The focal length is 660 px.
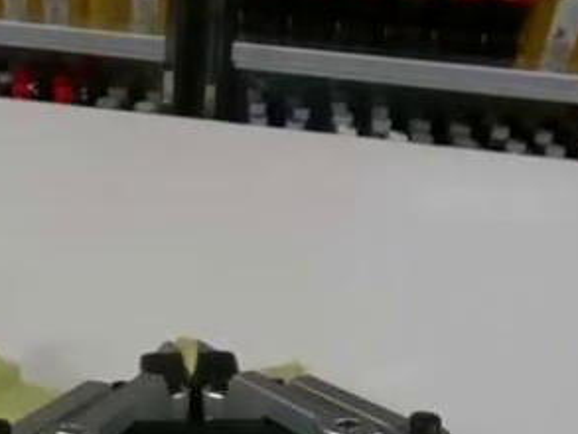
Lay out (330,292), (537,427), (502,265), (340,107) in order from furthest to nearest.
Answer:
1. (340,107)
2. (502,265)
3. (330,292)
4. (537,427)

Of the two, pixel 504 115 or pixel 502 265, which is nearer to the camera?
pixel 502 265

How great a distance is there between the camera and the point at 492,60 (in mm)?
1074

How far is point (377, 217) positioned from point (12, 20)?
2.704 ft

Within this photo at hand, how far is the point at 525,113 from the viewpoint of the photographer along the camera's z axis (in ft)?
4.32

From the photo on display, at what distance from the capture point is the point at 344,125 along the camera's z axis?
1147 mm

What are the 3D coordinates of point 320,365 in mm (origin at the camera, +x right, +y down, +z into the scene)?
(14, 72, 323)

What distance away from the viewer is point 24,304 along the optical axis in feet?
1.06

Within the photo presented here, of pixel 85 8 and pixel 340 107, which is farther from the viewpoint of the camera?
pixel 340 107

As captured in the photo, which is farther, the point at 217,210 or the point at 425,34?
the point at 425,34

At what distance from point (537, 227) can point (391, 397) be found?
0.706 ft

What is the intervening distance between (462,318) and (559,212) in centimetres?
16.8

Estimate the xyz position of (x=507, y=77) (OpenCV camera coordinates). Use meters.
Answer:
(0.319, -0.208, 1.049)

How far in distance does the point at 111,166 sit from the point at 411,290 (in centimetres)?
22.7

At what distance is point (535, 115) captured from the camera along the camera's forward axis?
4.305ft

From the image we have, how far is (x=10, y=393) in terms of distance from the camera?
0.887 ft

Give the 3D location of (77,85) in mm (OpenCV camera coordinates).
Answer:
(-401, -250, 1194)

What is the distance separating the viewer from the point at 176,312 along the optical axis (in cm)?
34.0

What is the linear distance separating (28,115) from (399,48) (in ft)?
2.25

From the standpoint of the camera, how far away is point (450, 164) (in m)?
0.55

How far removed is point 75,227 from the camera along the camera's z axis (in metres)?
0.39

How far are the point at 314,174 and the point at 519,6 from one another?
0.68 metres

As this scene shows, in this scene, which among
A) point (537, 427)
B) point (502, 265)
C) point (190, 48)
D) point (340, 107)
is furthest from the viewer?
point (340, 107)
